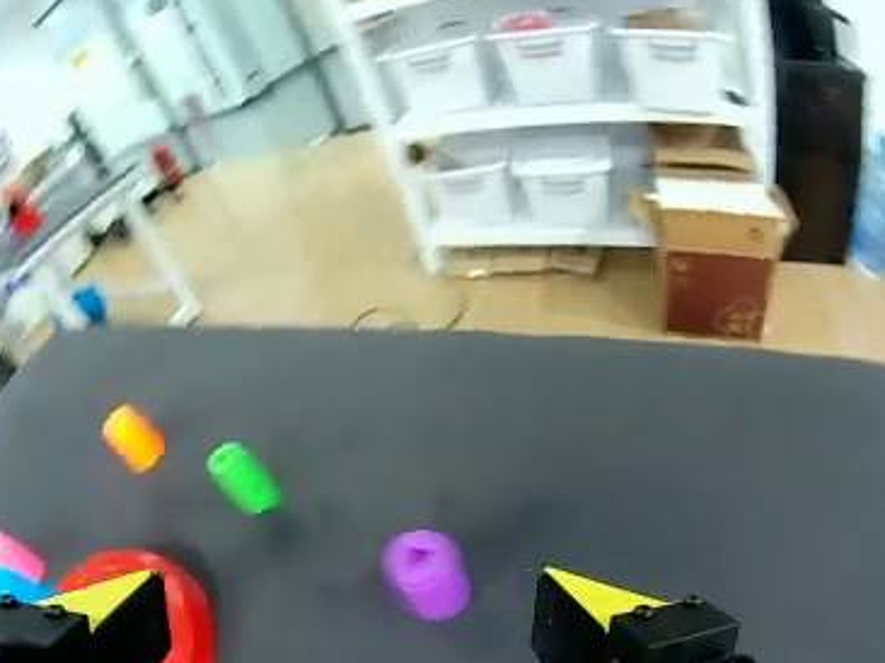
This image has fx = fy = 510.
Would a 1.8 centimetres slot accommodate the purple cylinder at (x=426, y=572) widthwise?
no

